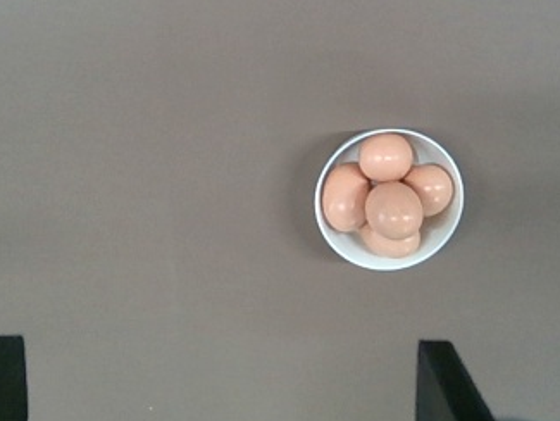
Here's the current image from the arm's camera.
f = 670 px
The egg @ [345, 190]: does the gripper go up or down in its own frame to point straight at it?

down

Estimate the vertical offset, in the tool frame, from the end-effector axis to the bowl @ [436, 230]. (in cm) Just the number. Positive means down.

8.0

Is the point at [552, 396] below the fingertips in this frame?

yes

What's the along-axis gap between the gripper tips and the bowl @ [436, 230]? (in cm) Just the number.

36.8

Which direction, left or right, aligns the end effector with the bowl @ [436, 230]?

right

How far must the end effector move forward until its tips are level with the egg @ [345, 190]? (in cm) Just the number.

36.1

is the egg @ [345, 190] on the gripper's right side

yes

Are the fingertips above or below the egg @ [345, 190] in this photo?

below

